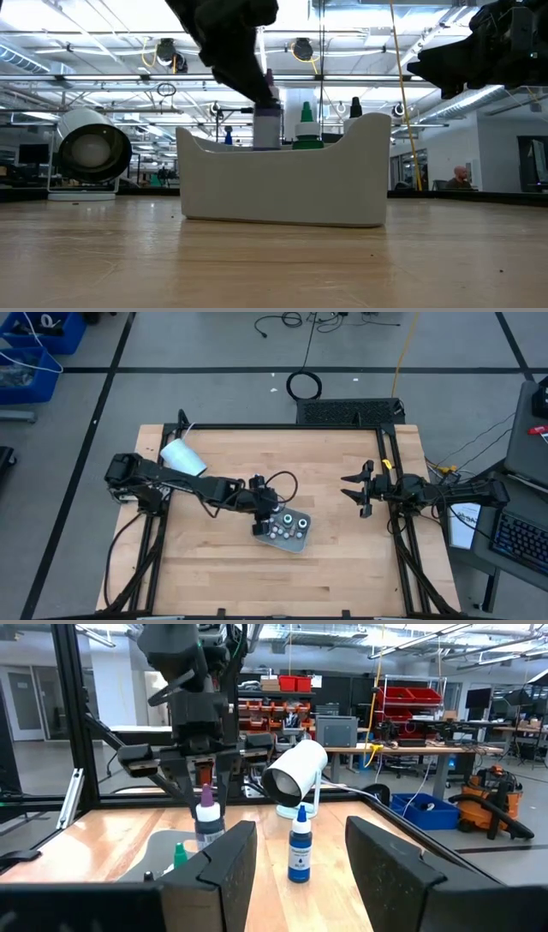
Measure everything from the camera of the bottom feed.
How far away from the viewer does the blue bottle at (298,848) sit? Measure in m. -> Relative to the camera, the blue bottle at (298,848) sits at a depth of 0.390 m.
In the hand cam, gripper up or down to aim squarely at the blue bottle at (298,848)? -> Going by the hand-eye camera, the hand must shift toward the blue bottle at (298,848) down.
